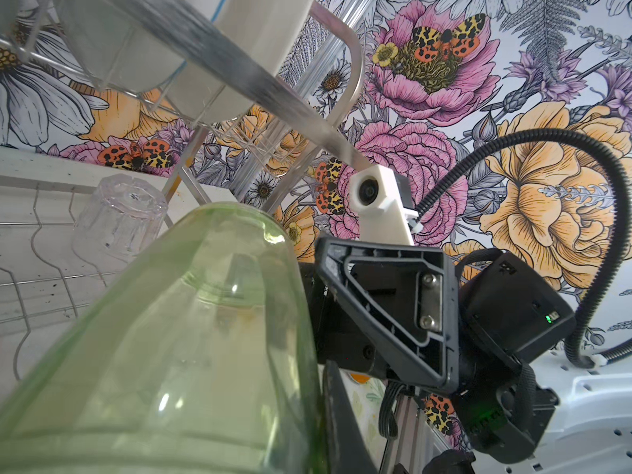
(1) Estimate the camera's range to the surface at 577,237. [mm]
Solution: The camera is separated from the surface at 577,237 by 533 mm.
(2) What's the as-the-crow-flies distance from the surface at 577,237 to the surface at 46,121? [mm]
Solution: The distance separating the surface at 577,237 and the surface at 46,121 is roughly 993 mm.
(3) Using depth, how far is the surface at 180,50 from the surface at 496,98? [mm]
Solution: A straight line from the surface at 180,50 to the surface at 496,98 would be 700 mm long.
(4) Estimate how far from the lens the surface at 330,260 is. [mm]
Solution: The estimated depth of the surface at 330,260 from the camera is 115 mm.
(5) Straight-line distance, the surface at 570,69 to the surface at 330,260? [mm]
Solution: The surface at 330,260 lies at a distance from the surface at 570,69 of about 729 mm.
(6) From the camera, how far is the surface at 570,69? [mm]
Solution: The camera sees the surface at 570,69 at a depth of 526 mm.
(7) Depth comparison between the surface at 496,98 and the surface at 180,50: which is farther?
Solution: Between the surface at 496,98 and the surface at 180,50, the object deeper in the scene is the surface at 496,98.
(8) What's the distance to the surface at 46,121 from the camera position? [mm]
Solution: The image puts the surface at 46,121 at a depth of 436 mm.
